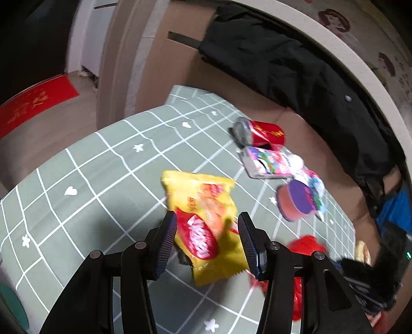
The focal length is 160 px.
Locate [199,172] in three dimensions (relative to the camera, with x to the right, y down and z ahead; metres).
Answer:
(-0.010, -0.002, 0.206)

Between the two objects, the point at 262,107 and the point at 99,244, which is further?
the point at 262,107

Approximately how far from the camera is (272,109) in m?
0.36

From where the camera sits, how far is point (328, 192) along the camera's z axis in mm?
368

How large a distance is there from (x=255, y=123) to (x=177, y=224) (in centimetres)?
21.1

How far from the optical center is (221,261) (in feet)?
0.41

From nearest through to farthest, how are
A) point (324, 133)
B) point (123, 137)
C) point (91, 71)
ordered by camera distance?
point (123, 137) → point (324, 133) → point (91, 71)

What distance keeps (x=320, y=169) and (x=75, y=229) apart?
1.681 feet

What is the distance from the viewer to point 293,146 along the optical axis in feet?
1.24

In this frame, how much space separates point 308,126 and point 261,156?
0.688 ft

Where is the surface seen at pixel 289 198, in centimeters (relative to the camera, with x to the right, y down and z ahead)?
(12.4, 3.8, 21.1)

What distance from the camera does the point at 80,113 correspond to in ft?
2.60

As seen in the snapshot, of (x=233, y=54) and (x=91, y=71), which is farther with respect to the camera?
(x=91, y=71)

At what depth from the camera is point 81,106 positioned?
82.7 centimetres

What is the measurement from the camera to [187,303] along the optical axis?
105mm

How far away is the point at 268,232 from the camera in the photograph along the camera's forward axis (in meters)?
0.19

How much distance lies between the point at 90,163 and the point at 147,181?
73mm
